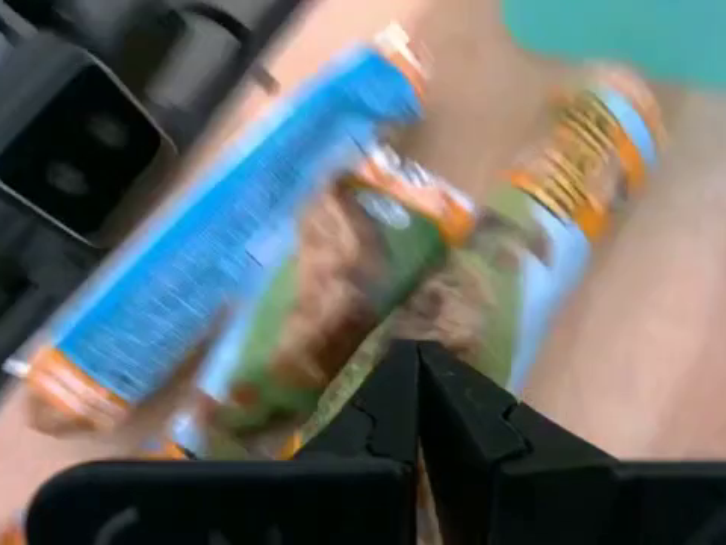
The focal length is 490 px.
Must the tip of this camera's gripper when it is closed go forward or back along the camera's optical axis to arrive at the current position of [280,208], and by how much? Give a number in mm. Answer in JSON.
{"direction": "forward", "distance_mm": 22}

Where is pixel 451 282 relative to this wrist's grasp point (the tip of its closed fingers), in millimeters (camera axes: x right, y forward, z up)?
(9, 4, 17)

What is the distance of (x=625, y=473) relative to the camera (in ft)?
0.113

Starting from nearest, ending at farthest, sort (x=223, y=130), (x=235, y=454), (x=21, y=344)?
(x=235, y=454) < (x=21, y=344) < (x=223, y=130)

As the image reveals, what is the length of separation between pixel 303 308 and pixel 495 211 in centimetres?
5.1

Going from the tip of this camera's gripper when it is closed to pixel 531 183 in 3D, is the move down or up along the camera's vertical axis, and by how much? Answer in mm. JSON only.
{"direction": "up", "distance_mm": 40}

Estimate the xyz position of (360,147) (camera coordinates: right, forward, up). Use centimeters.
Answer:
(-0.1, 13.7, 3.5)

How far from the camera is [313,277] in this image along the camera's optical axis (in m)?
0.118

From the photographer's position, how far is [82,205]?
143mm

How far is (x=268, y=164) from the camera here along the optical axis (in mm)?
135

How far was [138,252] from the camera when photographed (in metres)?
0.134

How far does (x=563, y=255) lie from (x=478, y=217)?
0.022 metres

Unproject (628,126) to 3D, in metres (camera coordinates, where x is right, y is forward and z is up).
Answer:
(0.068, 0.124, 0.037)

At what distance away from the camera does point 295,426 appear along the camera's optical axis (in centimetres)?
11.2

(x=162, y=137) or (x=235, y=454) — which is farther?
(x=162, y=137)

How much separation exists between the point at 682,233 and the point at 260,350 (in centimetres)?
11.4

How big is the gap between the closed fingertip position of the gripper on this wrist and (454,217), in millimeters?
38

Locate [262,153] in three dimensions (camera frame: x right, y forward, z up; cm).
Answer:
(-2.8, 13.7, 3.3)

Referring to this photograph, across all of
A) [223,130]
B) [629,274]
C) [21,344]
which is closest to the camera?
[629,274]

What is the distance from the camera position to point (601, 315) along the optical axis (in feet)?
0.410

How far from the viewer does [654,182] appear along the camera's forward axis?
13.7cm

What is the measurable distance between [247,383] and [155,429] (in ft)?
0.141

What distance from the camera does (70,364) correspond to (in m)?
0.121

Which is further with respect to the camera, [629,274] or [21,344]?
[21,344]

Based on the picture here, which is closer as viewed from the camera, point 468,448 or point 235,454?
point 468,448

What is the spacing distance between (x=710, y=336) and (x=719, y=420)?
2.0cm
